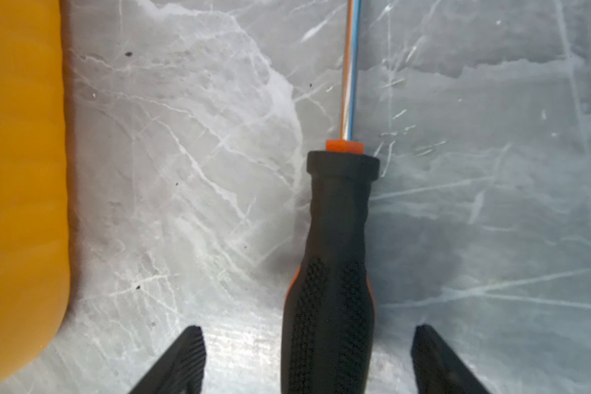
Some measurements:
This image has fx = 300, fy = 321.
Q: The screwdriver seen at (328, 316) sideways from the fingers: how far? (in inches) Reply in plain English.
A: 0.2 inches to the right or so.
Q: Depth reading at the screwdriver seen at (328, 316)? (in inches) Reply in plain English.
A: It's 3.7 inches away.
Q: Find the gripper-frame vertical offset from the pointing axis to the screwdriver seen at (328, 316). (in inches) Reply in plain English.
A: Looks like 0.3 inches up.
